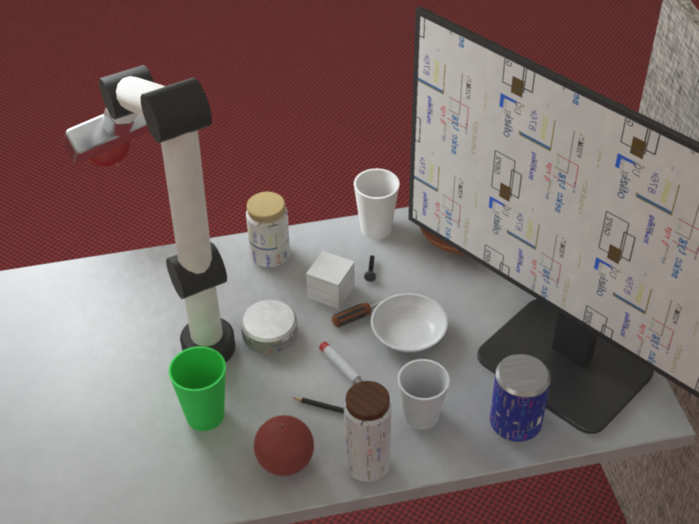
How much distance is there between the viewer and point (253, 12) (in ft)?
11.683

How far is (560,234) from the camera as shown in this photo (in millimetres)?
1489

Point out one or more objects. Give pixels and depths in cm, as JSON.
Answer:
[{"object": "cup", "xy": [196, 375], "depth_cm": 156.9}, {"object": "jar", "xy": [368, 431], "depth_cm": 141.7}]

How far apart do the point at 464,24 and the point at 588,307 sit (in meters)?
2.129

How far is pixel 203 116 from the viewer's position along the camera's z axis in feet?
4.323

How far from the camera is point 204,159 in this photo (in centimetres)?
304.9

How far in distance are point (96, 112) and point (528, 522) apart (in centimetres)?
174.1

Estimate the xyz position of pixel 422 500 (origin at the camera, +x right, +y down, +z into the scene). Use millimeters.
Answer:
(150, 490, 2281)

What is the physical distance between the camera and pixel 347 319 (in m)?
1.694

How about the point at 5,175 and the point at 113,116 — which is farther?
the point at 5,175

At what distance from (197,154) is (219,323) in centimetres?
33.5

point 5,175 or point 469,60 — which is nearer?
point 469,60

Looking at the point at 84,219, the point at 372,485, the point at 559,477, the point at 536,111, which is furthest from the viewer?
the point at 84,219

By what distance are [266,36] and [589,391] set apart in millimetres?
2151

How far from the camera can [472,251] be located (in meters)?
1.646

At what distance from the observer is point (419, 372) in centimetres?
156.2

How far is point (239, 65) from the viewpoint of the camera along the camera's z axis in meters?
3.355

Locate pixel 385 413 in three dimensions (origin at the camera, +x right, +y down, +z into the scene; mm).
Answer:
(46, 192, 1413)
